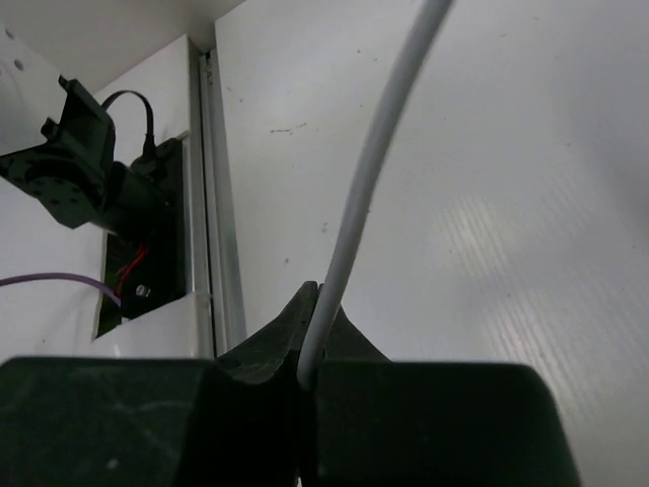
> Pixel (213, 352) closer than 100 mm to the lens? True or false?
False.
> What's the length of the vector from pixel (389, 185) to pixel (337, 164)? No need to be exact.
55 mm.
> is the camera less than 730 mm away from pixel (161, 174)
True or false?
True.
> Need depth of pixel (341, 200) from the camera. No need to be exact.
323 mm.
